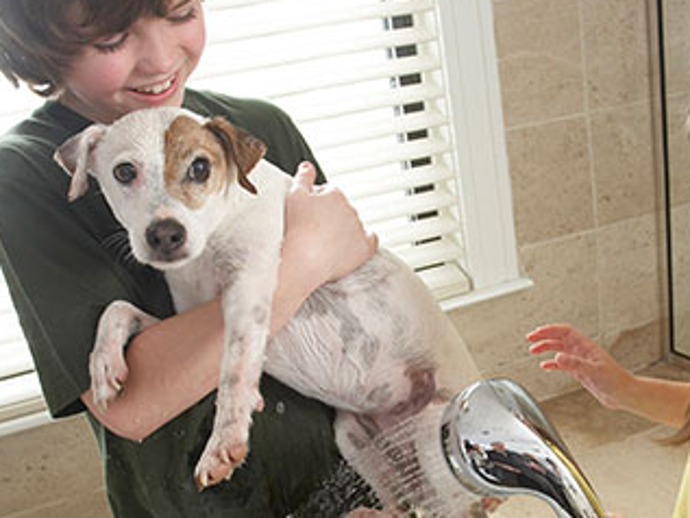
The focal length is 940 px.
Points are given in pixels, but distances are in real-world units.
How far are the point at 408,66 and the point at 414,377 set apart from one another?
820mm

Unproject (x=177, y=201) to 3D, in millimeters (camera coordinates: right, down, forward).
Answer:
(-119, -41, 694)

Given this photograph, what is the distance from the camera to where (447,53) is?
1.55m

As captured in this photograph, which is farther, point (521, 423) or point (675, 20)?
point (675, 20)

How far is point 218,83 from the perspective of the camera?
4.80 ft

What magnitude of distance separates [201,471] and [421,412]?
0.19 metres

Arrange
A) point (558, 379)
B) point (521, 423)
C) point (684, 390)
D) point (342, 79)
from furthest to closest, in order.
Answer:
point (558, 379)
point (342, 79)
point (684, 390)
point (521, 423)

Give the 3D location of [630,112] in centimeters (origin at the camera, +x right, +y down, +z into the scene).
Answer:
(56, -28, 182)

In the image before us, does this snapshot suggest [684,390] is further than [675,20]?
No

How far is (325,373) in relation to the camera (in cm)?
76

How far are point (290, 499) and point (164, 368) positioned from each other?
0.17m

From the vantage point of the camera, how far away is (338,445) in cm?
78

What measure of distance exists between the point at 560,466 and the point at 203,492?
0.28 meters

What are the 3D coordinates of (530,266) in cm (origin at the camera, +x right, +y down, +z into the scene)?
(35, 2, 176)

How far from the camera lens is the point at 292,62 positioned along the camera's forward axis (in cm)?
138

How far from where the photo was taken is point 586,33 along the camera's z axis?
175 cm

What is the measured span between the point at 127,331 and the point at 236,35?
811 mm

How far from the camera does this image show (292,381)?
0.75m

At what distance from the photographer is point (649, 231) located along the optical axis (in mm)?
1859

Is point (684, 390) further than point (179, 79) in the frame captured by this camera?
Yes

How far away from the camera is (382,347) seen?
775 millimetres

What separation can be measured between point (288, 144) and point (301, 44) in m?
0.63

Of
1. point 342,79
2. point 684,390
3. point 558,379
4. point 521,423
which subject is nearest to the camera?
point 521,423
